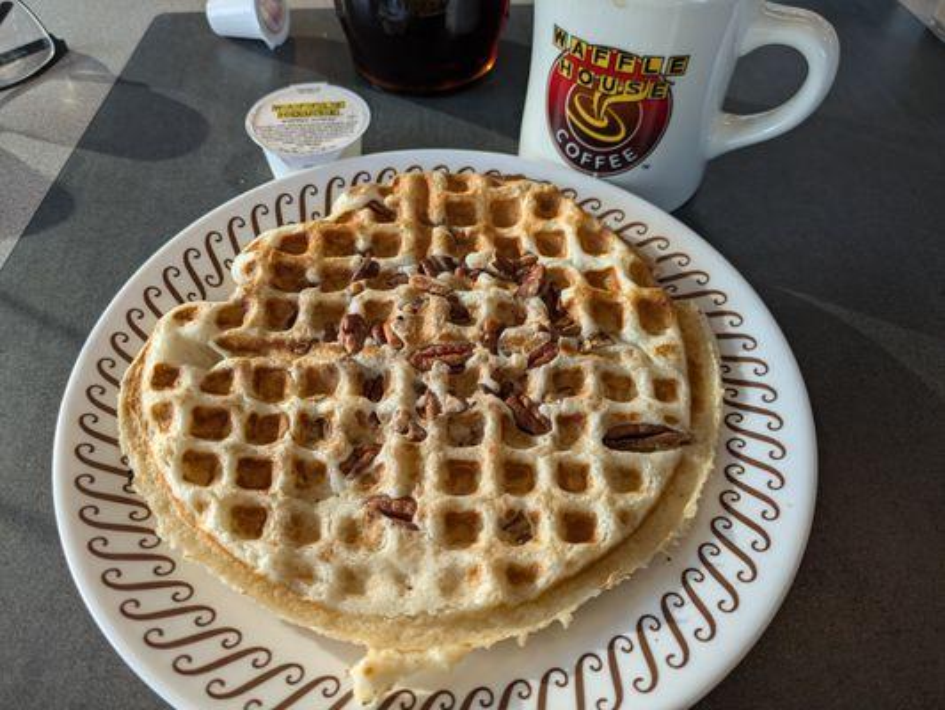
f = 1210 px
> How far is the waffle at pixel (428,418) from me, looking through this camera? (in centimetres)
Depth: 36.3 centimetres.
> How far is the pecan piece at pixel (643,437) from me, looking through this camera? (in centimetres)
Depth: 36.3 centimetres.
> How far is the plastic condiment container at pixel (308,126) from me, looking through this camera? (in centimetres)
Depth: 46.7 centimetres.
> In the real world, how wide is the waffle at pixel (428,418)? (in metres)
About 0.179 metres across.
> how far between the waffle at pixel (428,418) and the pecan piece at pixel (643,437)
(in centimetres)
Roughly 6.5 centimetres in a straight line.
